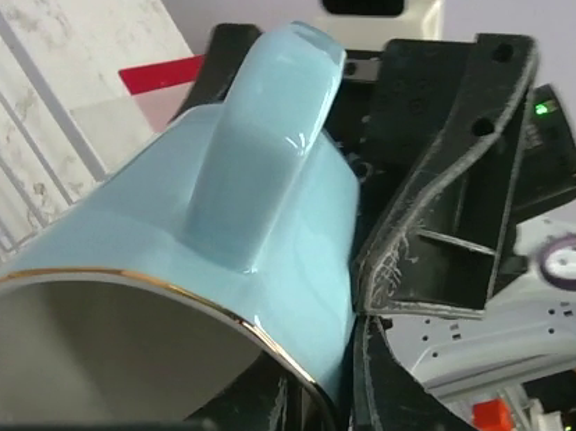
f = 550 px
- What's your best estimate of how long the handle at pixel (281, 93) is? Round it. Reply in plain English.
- Maybe 5cm.
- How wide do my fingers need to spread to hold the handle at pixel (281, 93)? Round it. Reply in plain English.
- My estimate is 2cm.
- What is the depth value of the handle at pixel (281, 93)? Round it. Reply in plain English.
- Close to 10cm.
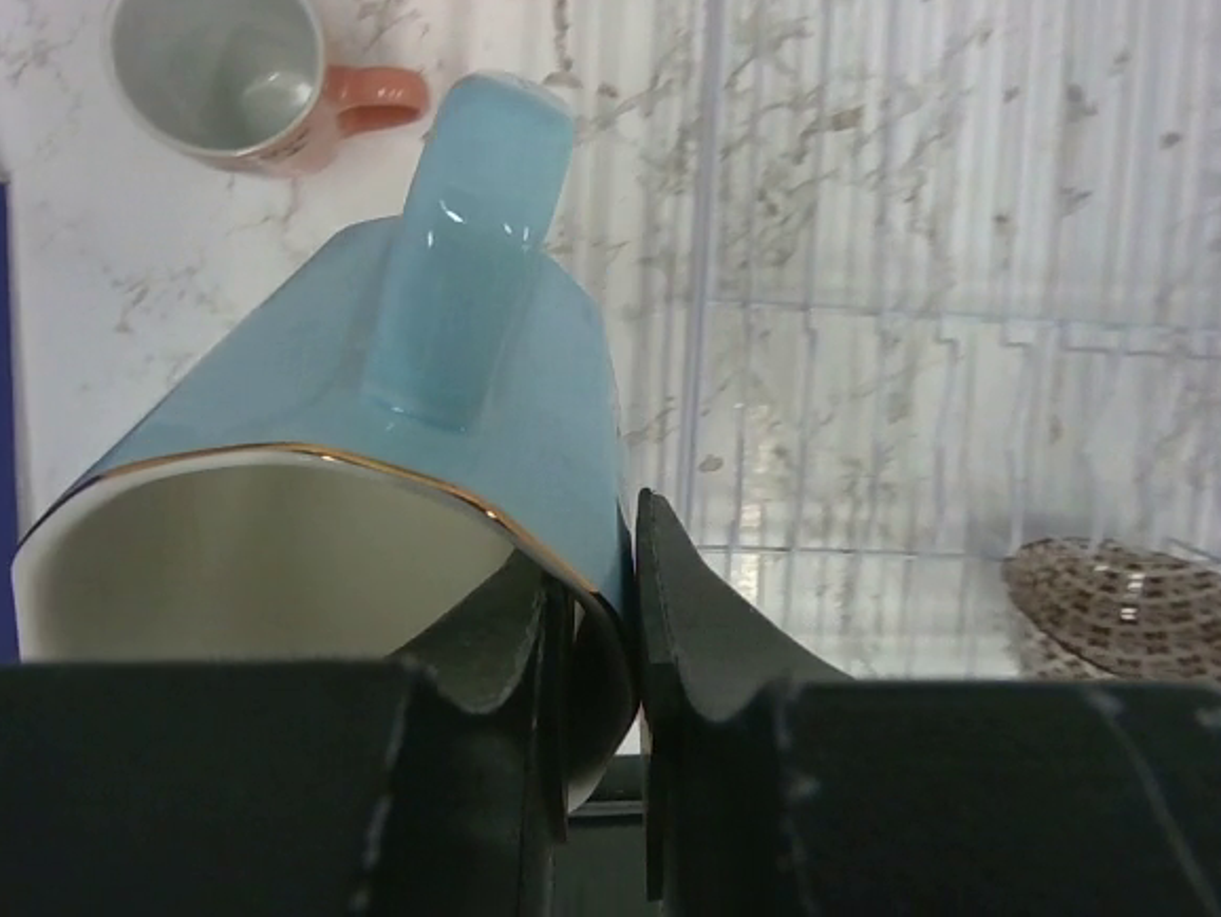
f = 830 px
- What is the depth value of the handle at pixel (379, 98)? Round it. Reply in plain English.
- Close to 29cm.
